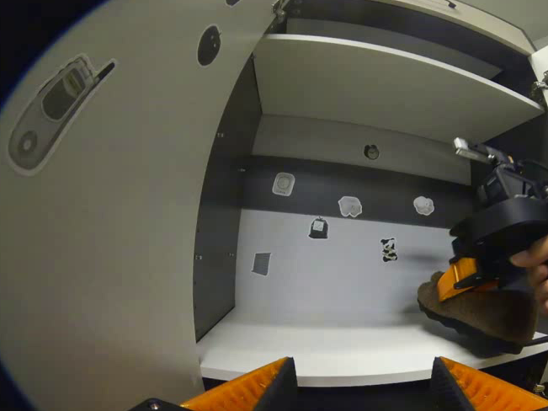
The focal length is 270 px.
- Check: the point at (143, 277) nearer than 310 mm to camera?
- yes
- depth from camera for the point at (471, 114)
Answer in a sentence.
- From the look of it, the point at (471, 114) is 374 mm from the camera.
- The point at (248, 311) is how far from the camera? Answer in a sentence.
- Along the camera's viewing axis, the point at (248, 311) is 450 mm out.
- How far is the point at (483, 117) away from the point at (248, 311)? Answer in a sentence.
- In the real scene, the point at (483, 117) and the point at (248, 311) are separated by 596 mm, point to point.
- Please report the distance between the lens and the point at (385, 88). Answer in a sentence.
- From where the picture was taken, the point at (385, 88) is about 384 mm away.
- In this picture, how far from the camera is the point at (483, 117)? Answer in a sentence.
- Seen from the camera, the point at (483, 117) lies at a depth of 365 mm.
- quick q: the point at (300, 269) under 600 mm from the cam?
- yes
